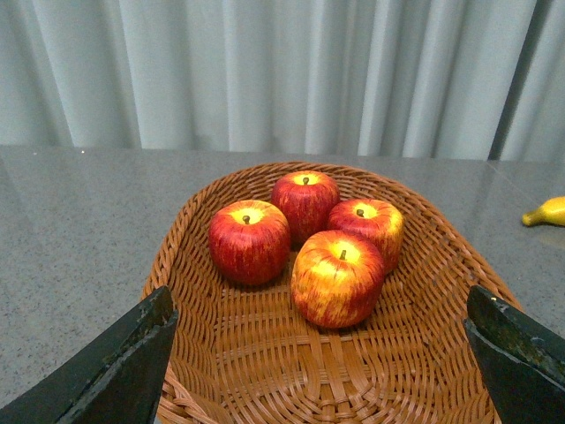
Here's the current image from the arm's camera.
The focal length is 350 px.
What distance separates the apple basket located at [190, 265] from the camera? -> 28.2 centimetres
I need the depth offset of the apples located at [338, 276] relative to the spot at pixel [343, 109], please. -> -40.4 centimetres
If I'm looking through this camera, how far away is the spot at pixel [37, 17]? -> 55.6 centimetres
